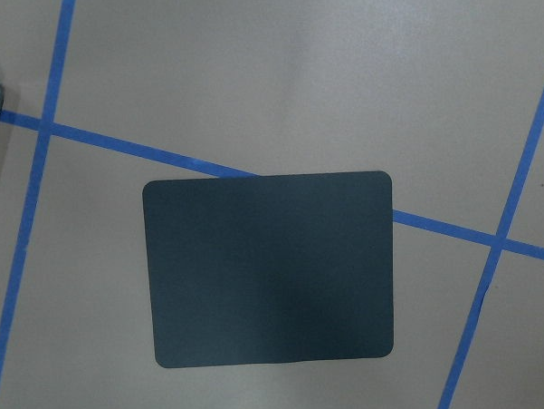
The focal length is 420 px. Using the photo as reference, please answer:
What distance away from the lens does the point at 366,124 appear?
0.35 meters

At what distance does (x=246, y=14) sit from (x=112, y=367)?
1.054ft

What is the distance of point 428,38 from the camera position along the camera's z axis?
33.9 cm

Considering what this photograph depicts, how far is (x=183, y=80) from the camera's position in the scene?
0.34 meters

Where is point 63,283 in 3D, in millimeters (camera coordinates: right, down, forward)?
(-178, 67, 356)

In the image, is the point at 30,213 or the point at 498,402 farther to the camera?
the point at 498,402

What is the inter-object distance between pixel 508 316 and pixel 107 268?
0.35 meters

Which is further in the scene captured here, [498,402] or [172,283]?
[498,402]

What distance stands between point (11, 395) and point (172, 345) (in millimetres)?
151

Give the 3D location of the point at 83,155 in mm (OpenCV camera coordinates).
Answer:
(-155, -40, 342)

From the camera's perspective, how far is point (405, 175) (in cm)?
35.4

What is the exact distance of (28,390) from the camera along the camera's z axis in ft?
1.21

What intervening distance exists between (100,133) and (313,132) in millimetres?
176

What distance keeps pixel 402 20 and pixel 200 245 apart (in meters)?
0.25

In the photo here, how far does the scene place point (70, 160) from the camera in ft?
1.12

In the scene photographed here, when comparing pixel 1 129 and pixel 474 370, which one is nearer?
pixel 1 129

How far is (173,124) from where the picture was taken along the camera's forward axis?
0.34 meters

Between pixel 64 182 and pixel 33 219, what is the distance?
0.04m

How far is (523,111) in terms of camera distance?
0.35 m

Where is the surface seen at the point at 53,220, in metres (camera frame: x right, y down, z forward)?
(-0.183, 0.014, 0.349)

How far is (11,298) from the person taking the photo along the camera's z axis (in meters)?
0.36
